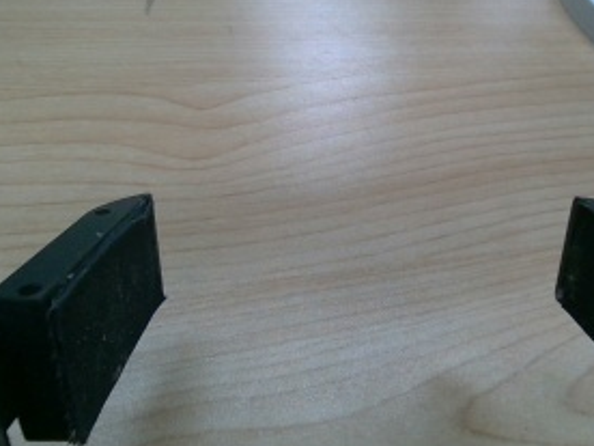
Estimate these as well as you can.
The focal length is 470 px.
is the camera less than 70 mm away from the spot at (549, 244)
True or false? False
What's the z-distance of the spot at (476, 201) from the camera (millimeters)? From the lens, the spot at (476, 201) is about 149 mm away.
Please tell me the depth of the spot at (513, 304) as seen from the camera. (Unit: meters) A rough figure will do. Along the camera's viewing axis, the spot at (513, 304) is 0.13 m out.
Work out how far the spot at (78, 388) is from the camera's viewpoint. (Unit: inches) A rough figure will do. The camera is separated from the spot at (78, 388) by 3 in.
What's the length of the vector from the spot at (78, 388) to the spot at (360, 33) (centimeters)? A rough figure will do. The real-world distance between the spot at (78, 388) and the spot at (360, 33) is approximately 18 cm.
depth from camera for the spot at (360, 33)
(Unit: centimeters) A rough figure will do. From where the picture was taken, the spot at (360, 33) is about 20 cm away.
